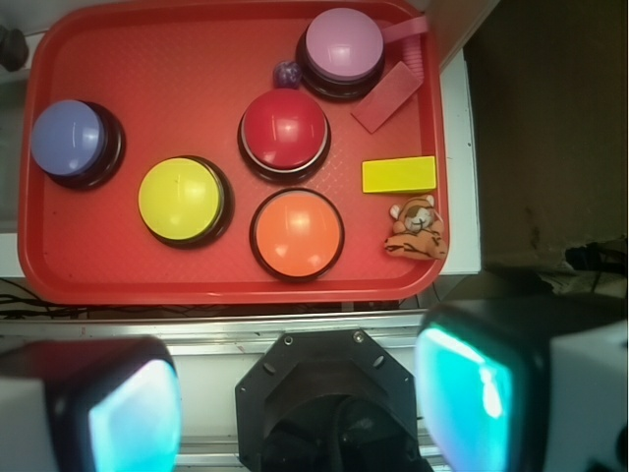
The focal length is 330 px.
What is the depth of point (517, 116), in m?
0.30
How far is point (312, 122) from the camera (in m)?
0.29
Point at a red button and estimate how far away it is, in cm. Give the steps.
Position in the image: (285, 133)
Edges: (241, 130), (327, 130)
Span in pixels = 327 - 241 = 86 px
True span ~ 7.9 cm
Distance = focal length * true span / span in pixels = 330 * 7.9 / 86 = 30.3 cm
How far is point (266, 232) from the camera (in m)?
0.28
